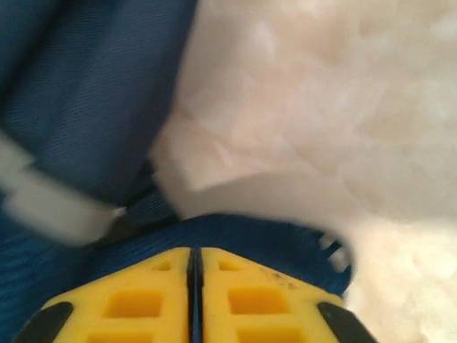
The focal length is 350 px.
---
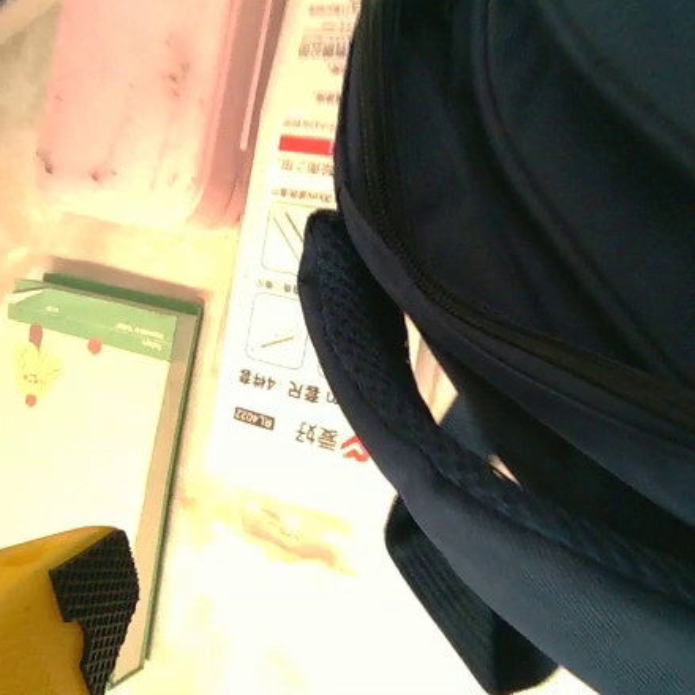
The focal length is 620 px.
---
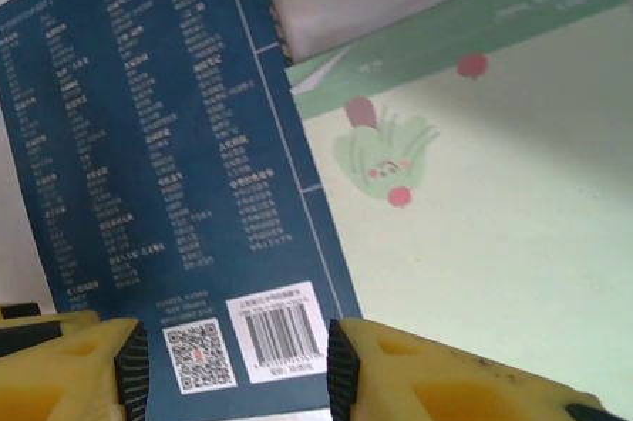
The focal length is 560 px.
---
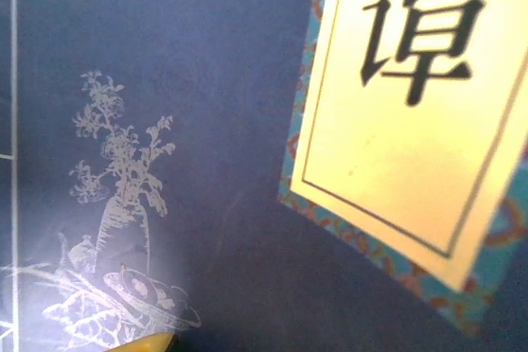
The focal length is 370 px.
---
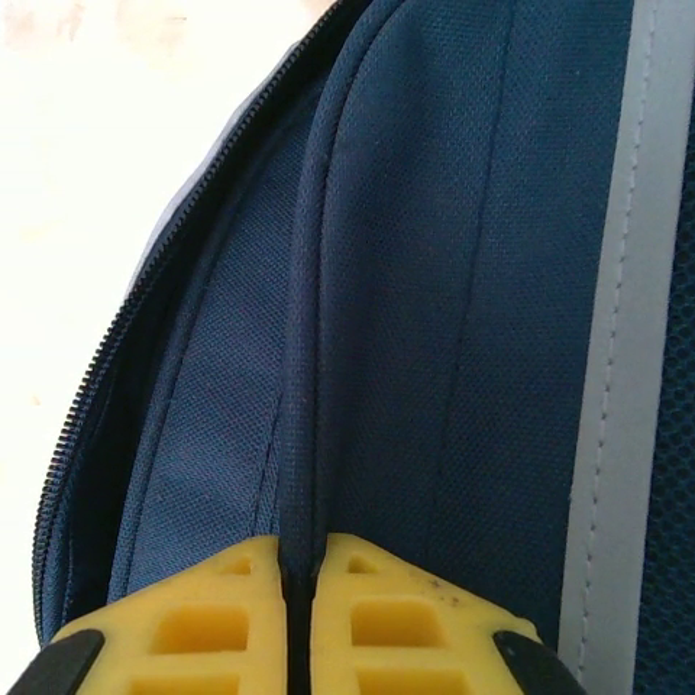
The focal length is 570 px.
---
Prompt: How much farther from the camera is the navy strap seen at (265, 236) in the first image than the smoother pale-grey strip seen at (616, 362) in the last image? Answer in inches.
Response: 1.7 inches

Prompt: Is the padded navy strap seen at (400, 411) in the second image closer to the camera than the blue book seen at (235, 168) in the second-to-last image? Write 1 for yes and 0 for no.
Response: 0

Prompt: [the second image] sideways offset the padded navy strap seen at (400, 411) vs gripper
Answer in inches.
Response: 0.3 inches to the left

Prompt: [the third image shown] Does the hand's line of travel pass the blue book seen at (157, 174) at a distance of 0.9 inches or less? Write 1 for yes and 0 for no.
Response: 0

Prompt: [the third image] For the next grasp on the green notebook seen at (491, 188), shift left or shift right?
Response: right

